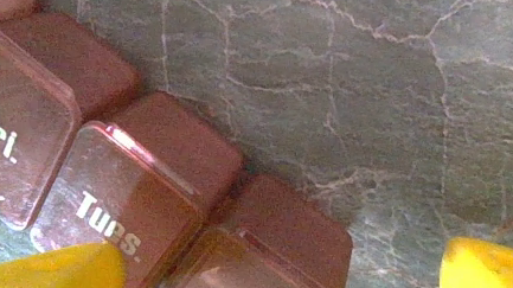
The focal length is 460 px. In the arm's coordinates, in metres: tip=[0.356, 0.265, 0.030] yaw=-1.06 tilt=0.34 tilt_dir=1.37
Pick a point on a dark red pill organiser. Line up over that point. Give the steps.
Dark red pill organiser: pixel (19, 101)
Spot straight below the gripper: (280, 259)
Gap right in the picture: about -0.048 m
Gap up in the picture: about 0.033 m
Picture right, in the arm's axes = (cos(yaw), sin(yaw)) = (cos(-1.06), sin(-1.06)) = (0.489, -0.872)
Picture up, in the arm's axes = (-sin(yaw), cos(yaw)) = (0.872, 0.489)
Move = gap right * picture right + gap up * picture up = -0.048 * (0.489, -0.872) + 0.033 * (0.872, 0.489) = (0.005, 0.058) m
New position = tip + move = (0.356, 0.265) + (0.005, 0.058) = (0.361, 0.323) m
Length of the move = sqrt(0.005^2 + 0.058^2) = 0.058 m
Lined up before moving (within 0.02 m)? 0.058 >= 0.02, so no
